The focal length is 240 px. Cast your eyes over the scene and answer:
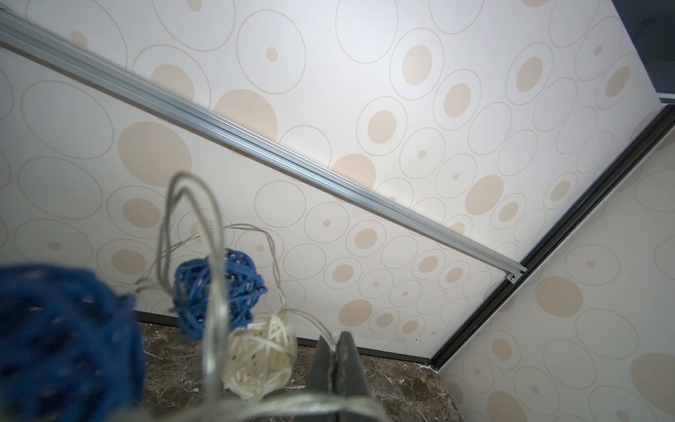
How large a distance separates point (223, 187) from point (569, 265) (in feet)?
3.045

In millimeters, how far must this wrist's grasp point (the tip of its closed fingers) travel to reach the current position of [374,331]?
740

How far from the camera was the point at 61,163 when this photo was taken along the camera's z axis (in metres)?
0.372

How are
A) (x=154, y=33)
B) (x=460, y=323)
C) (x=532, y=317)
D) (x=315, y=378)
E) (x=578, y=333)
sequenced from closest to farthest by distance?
(x=315, y=378), (x=154, y=33), (x=578, y=333), (x=532, y=317), (x=460, y=323)

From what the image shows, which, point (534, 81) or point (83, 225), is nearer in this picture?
point (83, 225)

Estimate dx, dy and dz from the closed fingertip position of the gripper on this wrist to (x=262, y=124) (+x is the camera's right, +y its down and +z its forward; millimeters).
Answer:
(-127, -191, 315)

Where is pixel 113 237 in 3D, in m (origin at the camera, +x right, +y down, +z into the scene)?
(-0.415, 0.047, 0.442)

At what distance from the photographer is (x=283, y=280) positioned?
585 mm

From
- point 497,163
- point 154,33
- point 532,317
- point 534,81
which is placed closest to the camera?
point 154,33

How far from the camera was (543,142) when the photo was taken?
562mm

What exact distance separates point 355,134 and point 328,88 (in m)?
0.092

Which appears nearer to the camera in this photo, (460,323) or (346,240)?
(346,240)

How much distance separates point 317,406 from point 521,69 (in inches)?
24.84

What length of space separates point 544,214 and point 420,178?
0.440 metres

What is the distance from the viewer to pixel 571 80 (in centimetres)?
50.0

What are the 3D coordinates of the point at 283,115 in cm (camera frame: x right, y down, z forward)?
(-8.9, -15.6, 41.1)

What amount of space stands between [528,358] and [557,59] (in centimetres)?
72.4

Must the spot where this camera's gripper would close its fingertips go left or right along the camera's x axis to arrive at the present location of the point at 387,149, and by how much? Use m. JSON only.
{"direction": "right", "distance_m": 0.108}

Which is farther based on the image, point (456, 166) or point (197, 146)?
point (456, 166)

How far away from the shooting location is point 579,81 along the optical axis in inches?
19.94

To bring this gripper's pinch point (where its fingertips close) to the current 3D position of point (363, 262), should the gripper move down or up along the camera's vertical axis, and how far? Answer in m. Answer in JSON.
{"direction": "down", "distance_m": 0.077}

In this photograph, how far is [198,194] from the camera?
17.28 inches

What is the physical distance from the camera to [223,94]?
14.89 inches

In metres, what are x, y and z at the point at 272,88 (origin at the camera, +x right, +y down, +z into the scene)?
(-0.103, -0.188, 0.389)

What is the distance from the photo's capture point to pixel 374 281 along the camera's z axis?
0.661 metres

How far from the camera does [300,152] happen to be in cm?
44.8

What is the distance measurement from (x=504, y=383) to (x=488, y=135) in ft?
2.271
